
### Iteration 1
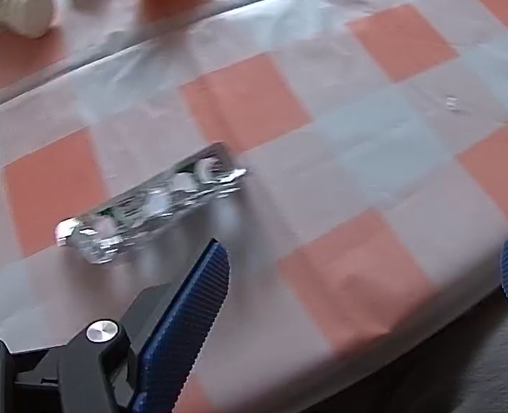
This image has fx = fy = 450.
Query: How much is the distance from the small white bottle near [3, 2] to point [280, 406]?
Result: 27.8 cm
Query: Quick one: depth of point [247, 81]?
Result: 24.2 cm
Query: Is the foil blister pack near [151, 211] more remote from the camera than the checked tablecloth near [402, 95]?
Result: no
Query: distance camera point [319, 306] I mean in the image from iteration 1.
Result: 19.3 cm

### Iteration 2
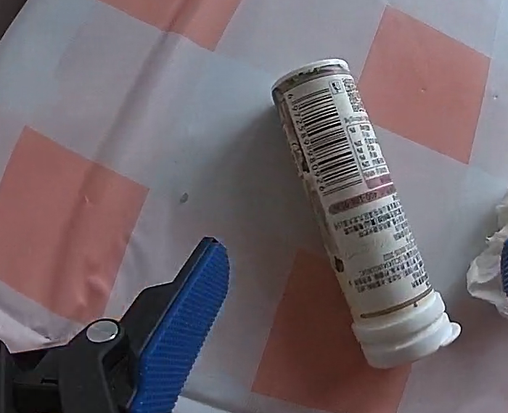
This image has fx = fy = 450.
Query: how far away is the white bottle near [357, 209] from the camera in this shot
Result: 13.2 cm
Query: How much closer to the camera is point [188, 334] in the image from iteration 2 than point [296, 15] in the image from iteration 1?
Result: 16.4 cm
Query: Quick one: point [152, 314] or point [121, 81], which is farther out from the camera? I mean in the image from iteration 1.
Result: point [121, 81]
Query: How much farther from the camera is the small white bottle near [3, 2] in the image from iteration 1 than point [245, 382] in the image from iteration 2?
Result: 8.4 cm
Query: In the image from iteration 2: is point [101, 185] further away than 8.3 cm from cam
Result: yes
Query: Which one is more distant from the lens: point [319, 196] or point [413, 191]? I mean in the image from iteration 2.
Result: point [413, 191]
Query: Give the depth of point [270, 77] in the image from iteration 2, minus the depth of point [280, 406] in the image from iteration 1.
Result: -2.4 cm
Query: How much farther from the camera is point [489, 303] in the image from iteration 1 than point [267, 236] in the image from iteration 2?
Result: 6.1 cm
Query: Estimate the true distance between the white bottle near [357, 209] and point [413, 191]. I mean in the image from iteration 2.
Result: 4.4 cm
